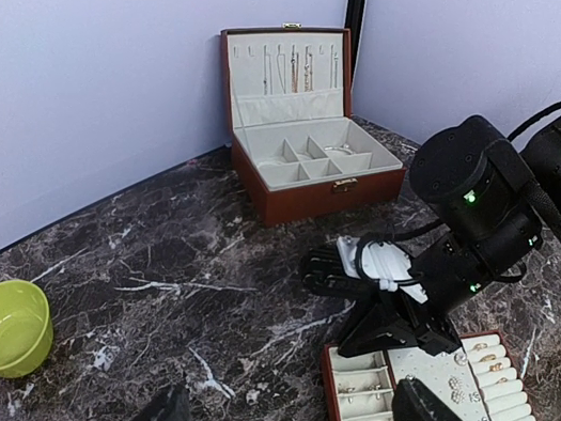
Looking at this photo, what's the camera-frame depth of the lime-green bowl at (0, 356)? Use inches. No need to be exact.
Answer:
It's 12 inches away.
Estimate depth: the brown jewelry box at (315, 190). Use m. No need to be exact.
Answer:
Roughly 0.50 meters from the viewpoint.
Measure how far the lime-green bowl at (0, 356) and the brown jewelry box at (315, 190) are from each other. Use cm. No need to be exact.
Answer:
Approximately 45 centimeters.
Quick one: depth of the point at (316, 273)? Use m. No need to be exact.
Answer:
It's roughly 0.25 meters from the lens.
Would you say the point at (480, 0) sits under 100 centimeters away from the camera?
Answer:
Yes
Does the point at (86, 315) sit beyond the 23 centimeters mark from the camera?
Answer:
Yes
